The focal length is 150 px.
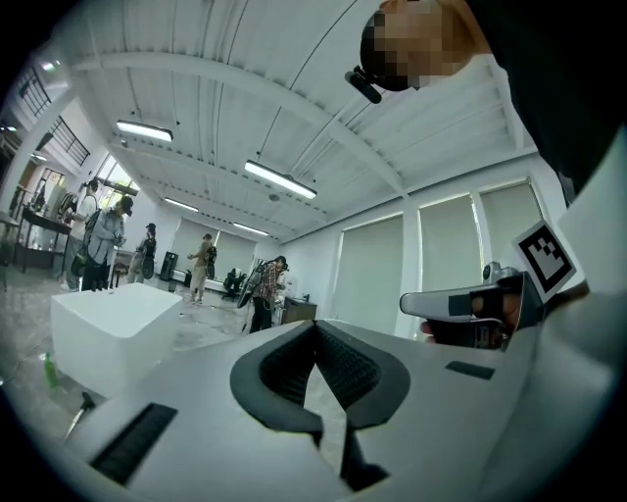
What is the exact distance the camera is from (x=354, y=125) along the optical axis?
142.0 centimetres

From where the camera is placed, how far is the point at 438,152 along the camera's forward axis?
1364mm

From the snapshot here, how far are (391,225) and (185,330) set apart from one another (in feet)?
12.845

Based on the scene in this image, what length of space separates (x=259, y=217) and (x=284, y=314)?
3.105 meters

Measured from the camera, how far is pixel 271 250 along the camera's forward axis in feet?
17.936

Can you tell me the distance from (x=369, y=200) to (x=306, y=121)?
174.8 cm

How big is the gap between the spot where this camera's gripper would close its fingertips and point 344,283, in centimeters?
308.4

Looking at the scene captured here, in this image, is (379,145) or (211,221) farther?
(211,221)

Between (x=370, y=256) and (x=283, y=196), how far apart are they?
2194 millimetres

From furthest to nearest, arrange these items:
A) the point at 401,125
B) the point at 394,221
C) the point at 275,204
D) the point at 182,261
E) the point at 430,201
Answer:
the point at 182,261, the point at 275,204, the point at 394,221, the point at 430,201, the point at 401,125

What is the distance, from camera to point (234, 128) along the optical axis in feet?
5.230

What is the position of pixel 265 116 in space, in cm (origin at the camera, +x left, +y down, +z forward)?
(58.1, -163.9, 141.2)

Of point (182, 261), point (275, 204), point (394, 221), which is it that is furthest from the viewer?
point (182, 261)

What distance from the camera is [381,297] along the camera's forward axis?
2284mm

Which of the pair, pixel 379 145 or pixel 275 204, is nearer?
pixel 379 145

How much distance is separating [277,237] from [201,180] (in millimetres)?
3206

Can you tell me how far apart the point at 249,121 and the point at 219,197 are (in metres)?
2.871

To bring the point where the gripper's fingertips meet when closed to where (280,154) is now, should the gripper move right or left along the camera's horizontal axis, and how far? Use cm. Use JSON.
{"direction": "left", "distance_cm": 51.0}

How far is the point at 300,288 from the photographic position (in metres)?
4.210

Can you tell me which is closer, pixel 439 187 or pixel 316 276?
pixel 439 187

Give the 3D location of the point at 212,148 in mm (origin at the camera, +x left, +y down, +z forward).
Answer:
(1728, -1728, 1954)

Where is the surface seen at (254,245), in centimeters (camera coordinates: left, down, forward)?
(216.8, -14.6, 522.5)

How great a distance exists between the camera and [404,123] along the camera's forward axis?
3.924ft

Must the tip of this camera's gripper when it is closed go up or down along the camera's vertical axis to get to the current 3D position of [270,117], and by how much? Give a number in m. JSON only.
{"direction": "up", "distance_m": 1.677}

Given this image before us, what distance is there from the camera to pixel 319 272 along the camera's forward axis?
12.066ft

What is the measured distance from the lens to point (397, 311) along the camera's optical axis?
1.989 meters

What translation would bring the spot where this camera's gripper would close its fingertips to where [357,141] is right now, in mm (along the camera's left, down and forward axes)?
(-523, -1368, 1427)
